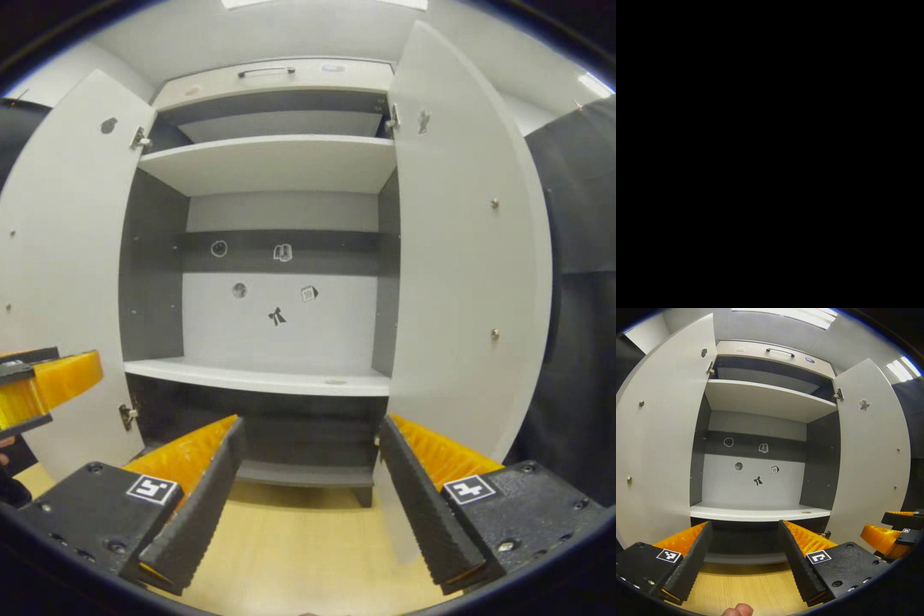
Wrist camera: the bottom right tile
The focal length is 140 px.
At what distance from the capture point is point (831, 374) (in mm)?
317

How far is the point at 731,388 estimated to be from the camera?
271 mm

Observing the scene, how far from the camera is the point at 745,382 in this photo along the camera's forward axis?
0.844 feet

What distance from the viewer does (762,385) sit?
0.874 feet

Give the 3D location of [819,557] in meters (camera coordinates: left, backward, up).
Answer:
(-0.035, -0.063, -0.068)

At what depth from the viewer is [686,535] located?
8.6cm

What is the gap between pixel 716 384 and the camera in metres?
0.245

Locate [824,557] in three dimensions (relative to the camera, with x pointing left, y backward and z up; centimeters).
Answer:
(-3.8, -6.2, -6.8)

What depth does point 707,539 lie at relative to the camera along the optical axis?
4.15 inches

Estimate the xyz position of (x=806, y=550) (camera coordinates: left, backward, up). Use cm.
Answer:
(-3.0, -7.7, -7.2)

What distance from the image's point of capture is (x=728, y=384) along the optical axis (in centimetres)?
24.9

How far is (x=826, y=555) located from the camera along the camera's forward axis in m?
0.064
